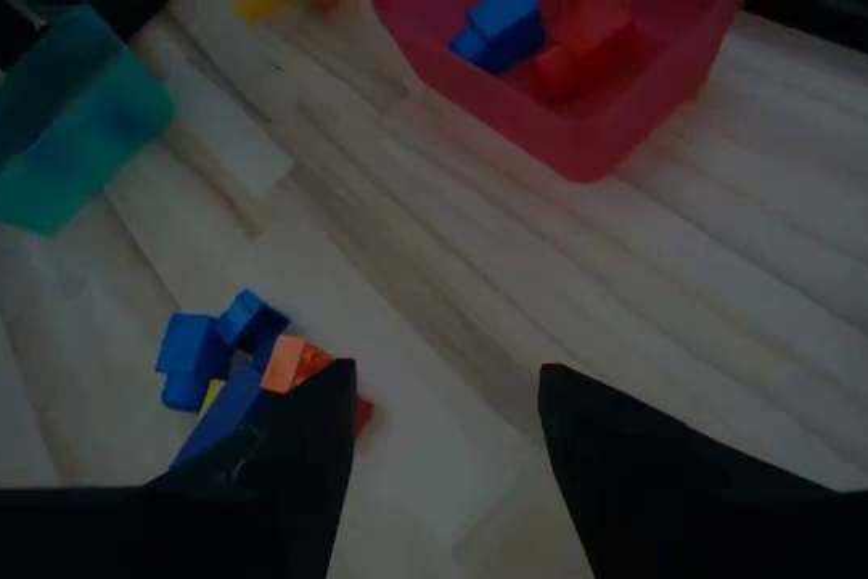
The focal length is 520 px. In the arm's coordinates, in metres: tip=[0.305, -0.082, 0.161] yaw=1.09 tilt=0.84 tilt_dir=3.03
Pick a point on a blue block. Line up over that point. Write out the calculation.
Blue block: pixel (195, 354)
Where the gripper would land: (556, 460)
Error right in the image ≈ -0.202 m
Error up in the image ≈ 0.064 m
Image right, in the arm's axes = (cos(yaw), sin(yaw)) = (cos(1.09), sin(1.09)) = (0.462, 0.887)
Image up, in the arm's axes = (-sin(yaw), cos(yaw)) = (-0.887, 0.462)
Move = error right × image right + error up × image up = -0.202 × (0.462, 0.887) + 0.064 × (-0.887, 0.462) = (-0.150, -0.150) m
Target = tip + move = (0.305, -0.082) + (-0.150, -0.150) = (0.155, -0.232) m
Distance to move = √((-0.150)² + (-0.150)²) = 0.212 m
Lined up already (within 0.02 m)? 0.212 ≥ 0.02, so no
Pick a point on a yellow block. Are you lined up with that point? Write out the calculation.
Yellow block: pixel (216, 385)
Where the gripper would land: (556, 460)
Error right in the image ≈ -0.195 m
Error up in the image ≈ 0.047 m
Image right, in the arm's axes = (cos(yaw), sin(yaw)) = (cos(1.09), sin(1.09)) = (0.462, 0.887)
Image up, in the arm's axes = (-sin(yaw), cos(yaw)) = (-0.887, 0.462)
Move = error right × image right + error up × image up = -0.195 × (0.462, 0.887) + 0.047 × (-0.887, 0.462) = (-0.132, -0.151) m
Target = tip + move = (0.305, -0.082) + (-0.132, -0.151) = (0.173, -0.233) m
Distance to move = √((-0.132)² + (-0.151)²) = 0.201 m
Lined up (within 0.02 m)? 0.201 ≥ 0.02, so no
